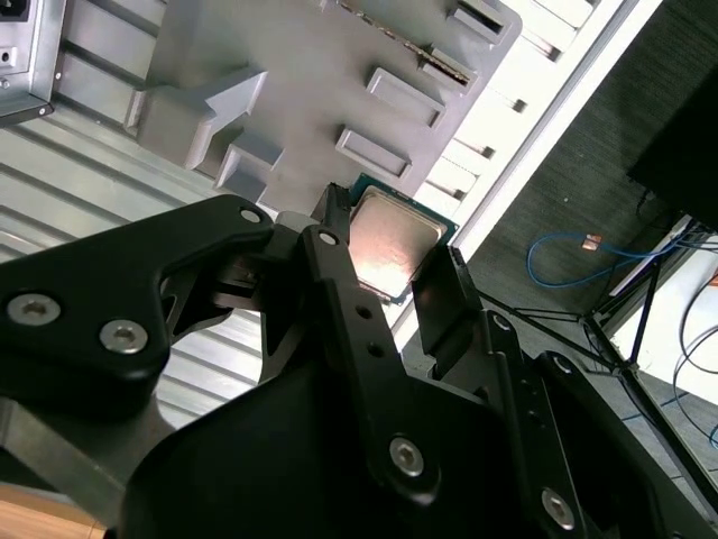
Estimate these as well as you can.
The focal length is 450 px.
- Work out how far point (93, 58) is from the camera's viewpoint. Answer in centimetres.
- Roughly 32.1 centimetres from the viewpoint.
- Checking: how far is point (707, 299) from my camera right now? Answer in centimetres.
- 124.6 centimetres or so.
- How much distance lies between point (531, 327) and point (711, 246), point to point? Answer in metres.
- I'd say 0.534 metres.
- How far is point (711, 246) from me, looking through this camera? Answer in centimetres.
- About 114.4 centimetres from the camera.
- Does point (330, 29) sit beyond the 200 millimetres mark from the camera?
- yes
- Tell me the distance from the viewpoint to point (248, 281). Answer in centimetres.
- Point (248, 281) sits about 11.0 centimetres away.
